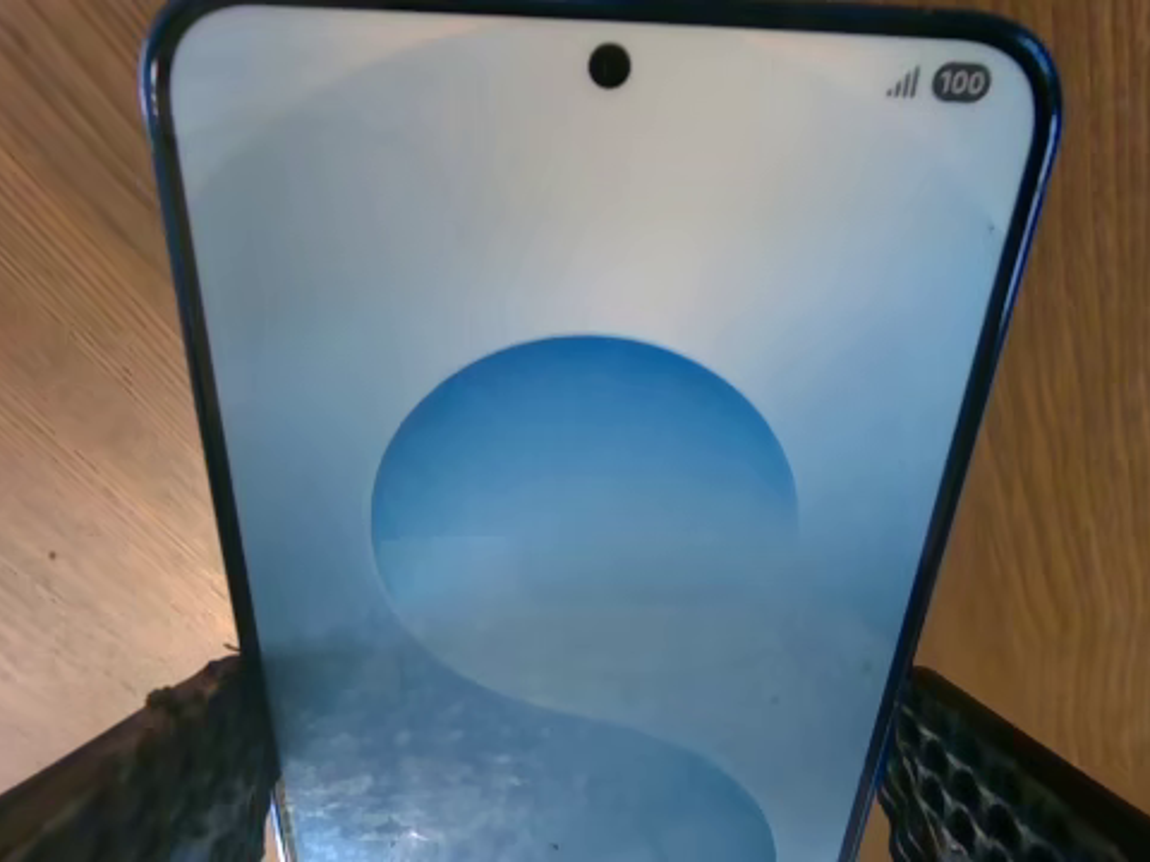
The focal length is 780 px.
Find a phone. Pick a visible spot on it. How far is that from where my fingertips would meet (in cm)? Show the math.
Where the fingertips would meet: pixel (585, 707), depth ~ 9.5 cm
Phone: pixel (600, 243), depth ~ 6.9 cm
Ahead = object depth - fingertip depth = 6.9 - 9.5 = -2.6 cm
Right of the fingertips ~ 0.2 cm
Down from the fingertips ~ -5.0 cm
Straight-line distance = sqrt(ahead**2 + right**2 + down**2) = sqrt((-2.6)**2 + 0.2**2 + (-5.0)**2) = 5.6 cm
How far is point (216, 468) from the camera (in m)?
0.08
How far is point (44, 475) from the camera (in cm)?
22.0
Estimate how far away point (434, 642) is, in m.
0.09
